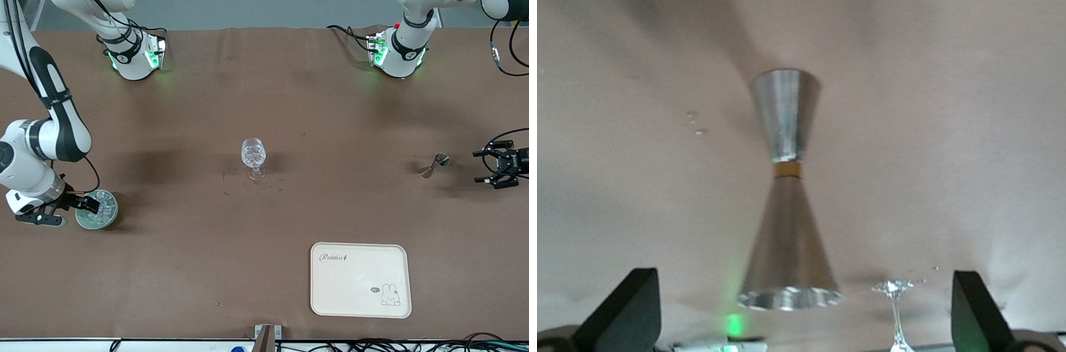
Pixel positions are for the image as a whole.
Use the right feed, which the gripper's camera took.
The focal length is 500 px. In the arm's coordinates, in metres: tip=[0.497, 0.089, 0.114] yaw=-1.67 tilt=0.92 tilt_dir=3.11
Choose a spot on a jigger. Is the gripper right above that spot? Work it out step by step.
Jigger: at (784, 196)
Going straight down, the gripper lands at: (788, 18)
Offset right in the picture ≈ -0.010 m
Offset up in the picture ≈ -0.059 m
Picture right, in the arm's axes = (cos(yaw), sin(yaw)) = (cos(-1.67), sin(-1.67)) = (-0.099, -0.995)
Picture up, in the arm's axes = (-sin(yaw), cos(yaw)) = (0.995, -0.099)
Move = offset right × picture right + offset up × picture up = -0.010 × (-0.099, -0.995) + (-0.059) × (0.995, -0.099) = (-0.058, 0.016) m
Goal = tip + move = (0.497, 0.089) + (-0.058, 0.016) = (0.439, 0.105) m
Length of the move = √((-0.058)² + 0.016²) = 0.060 m
Lined up (within 0.02 m)? 0.060 ≥ 0.02, so no
